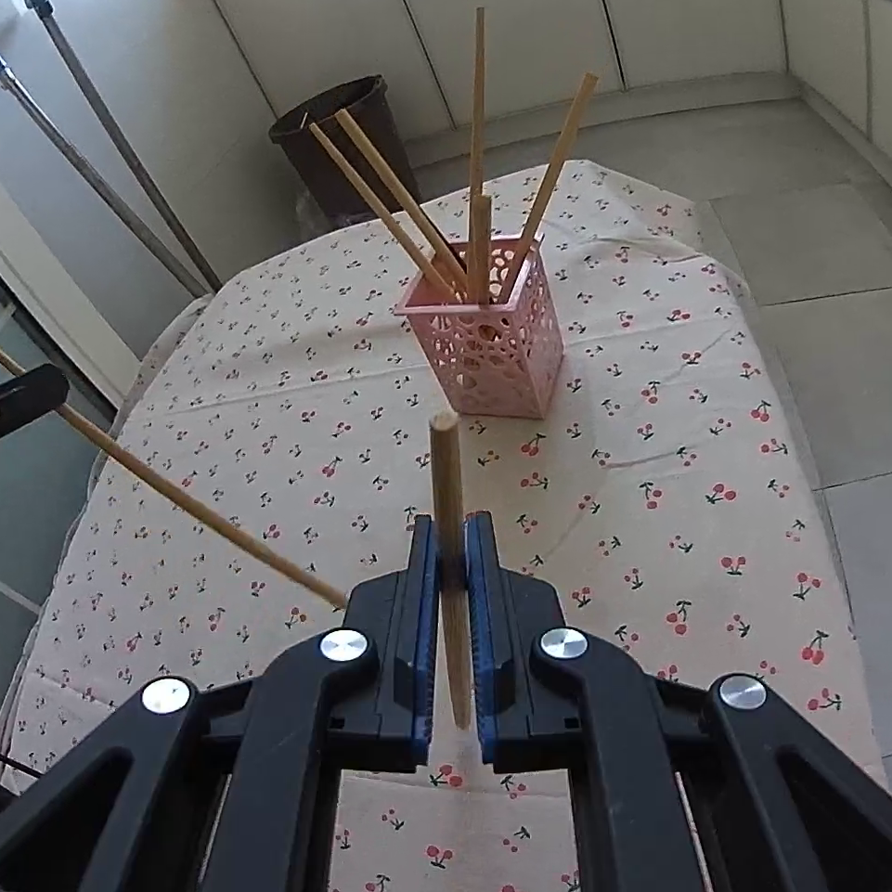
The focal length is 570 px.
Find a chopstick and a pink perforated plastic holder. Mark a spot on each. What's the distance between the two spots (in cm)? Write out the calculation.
Chopstick: pixel (589, 80), depth ≈ 28.7 cm
Pink perforated plastic holder: pixel (497, 356), depth ≈ 35.4 cm
Offset in the image plane ≈ 16.5 cm
Depth offset = 35.4 - 28.7 = 6.7 cm
Distance = sqrt(offset in the image plane^2 + depth offset^2) = sqrt(16.5^2 + 6.7^2) = 17.8 cm
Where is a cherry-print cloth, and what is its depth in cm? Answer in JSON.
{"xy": [661, 499], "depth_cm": 31.5}
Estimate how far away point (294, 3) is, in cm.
100.7
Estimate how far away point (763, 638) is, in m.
0.240
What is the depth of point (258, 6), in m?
1.010
